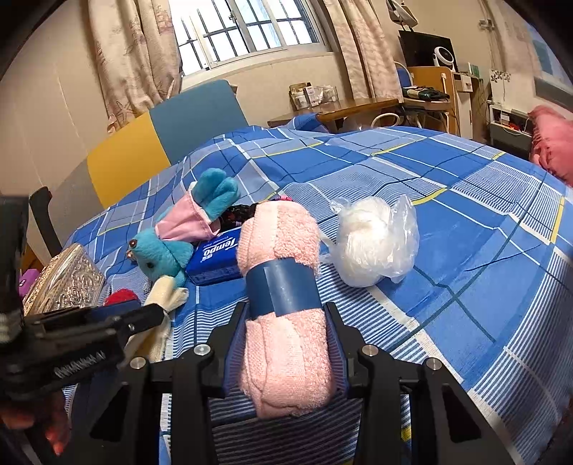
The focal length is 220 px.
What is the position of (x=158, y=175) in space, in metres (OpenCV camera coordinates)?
(-0.496, -0.295, 0.728)

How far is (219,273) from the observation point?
19.8 centimetres

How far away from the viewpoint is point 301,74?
105.0 cm

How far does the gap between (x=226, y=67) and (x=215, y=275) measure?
52.86 inches

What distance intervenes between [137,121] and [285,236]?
1.02 m

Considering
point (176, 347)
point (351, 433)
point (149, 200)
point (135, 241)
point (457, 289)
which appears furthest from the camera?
point (149, 200)

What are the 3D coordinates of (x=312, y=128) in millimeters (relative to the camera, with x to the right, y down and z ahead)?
(105, -463, 739)

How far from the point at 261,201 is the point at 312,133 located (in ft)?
1.50

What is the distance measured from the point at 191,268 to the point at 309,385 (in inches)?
6.31

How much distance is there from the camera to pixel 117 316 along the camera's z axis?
11.3 centimetres

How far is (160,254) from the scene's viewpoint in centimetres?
20.2

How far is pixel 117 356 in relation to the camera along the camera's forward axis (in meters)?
0.08

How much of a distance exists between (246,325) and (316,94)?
54.77 inches

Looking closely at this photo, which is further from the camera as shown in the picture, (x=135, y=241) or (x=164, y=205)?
(x=164, y=205)

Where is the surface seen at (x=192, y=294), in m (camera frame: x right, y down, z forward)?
(-0.091, 0.044, 0.203)

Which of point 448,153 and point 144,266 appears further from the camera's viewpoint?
point 448,153

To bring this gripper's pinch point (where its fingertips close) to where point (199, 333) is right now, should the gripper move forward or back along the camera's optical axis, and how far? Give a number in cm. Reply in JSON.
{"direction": "forward", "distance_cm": 3.1}

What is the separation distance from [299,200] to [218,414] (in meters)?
0.25

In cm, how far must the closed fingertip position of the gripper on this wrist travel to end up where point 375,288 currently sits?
6.6

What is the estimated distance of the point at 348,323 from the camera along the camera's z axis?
5.18 inches

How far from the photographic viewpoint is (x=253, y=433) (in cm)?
9.0

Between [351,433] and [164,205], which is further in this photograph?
[164,205]

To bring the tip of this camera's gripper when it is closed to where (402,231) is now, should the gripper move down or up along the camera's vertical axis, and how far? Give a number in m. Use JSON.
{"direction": "up", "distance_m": 0.048}

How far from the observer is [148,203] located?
1.981 feet

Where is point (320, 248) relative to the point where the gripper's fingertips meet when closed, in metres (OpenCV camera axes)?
(0.032, -0.039, 0.070)

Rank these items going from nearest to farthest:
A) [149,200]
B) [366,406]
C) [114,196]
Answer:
[366,406], [149,200], [114,196]

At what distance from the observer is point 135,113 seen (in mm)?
753
